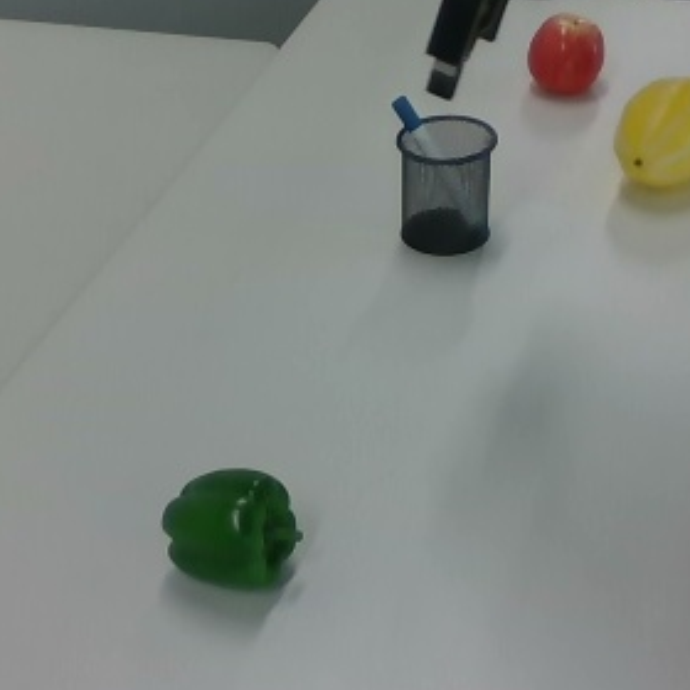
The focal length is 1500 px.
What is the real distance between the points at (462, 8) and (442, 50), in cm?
3.6
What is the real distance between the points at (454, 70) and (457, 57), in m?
0.04
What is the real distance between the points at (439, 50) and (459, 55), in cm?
1.5
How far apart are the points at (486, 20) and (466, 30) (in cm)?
3.4
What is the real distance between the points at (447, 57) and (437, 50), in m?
0.009
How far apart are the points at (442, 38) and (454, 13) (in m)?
0.03
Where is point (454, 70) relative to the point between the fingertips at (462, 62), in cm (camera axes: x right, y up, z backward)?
-1.3, -1.6, 5.2
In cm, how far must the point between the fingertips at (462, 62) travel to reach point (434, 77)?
5.9
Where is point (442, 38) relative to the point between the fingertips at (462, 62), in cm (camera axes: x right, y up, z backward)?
-2.4, 0.3, 6.9
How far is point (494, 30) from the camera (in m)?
1.17
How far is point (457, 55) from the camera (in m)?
1.06
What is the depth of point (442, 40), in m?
1.07
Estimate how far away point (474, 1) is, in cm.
103.2
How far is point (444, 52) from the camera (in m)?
1.06
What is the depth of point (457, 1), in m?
1.04
